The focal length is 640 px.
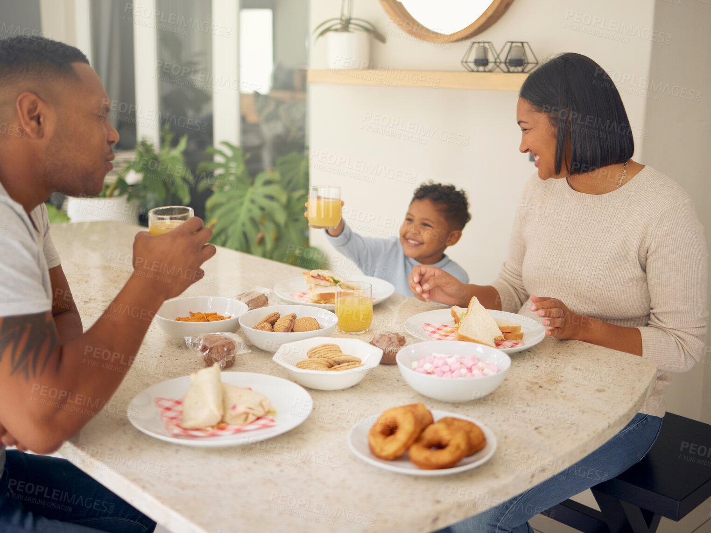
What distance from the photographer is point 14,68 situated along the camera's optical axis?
1064 millimetres

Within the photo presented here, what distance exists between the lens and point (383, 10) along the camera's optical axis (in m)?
2.98

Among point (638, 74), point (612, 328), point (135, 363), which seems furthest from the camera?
point (638, 74)

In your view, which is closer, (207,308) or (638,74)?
(207,308)

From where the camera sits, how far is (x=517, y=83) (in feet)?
7.64

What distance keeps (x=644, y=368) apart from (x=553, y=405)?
1.03 feet

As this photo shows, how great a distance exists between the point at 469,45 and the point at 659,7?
0.74 meters

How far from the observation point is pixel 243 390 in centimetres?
107

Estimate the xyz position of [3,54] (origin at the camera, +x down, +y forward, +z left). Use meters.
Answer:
(-0.36, 1.08, 0.60)

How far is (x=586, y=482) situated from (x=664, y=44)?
63.1 inches

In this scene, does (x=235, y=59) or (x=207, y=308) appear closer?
(x=207, y=308)

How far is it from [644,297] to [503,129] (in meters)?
1.18

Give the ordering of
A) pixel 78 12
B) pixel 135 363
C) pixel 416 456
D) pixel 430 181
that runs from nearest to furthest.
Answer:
pixel 416 456 < pixel 135 363 < pixel 430 181 < pixel 78 12

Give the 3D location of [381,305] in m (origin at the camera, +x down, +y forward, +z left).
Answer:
(0.11, 1.74, -0.07)

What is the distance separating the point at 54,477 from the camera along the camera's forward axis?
1316 millimetres

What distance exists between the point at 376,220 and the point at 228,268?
1.31m

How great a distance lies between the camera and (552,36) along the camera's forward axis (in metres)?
2.44

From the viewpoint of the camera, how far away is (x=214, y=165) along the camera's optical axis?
14.2ft

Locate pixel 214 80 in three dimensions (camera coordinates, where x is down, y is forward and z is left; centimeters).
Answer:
(-132, 451, 100)

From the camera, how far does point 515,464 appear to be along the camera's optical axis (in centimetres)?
96

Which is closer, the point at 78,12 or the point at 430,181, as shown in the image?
the point at 430,181

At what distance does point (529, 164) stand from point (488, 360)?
157 cm

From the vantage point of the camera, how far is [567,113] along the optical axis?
67.7 inches
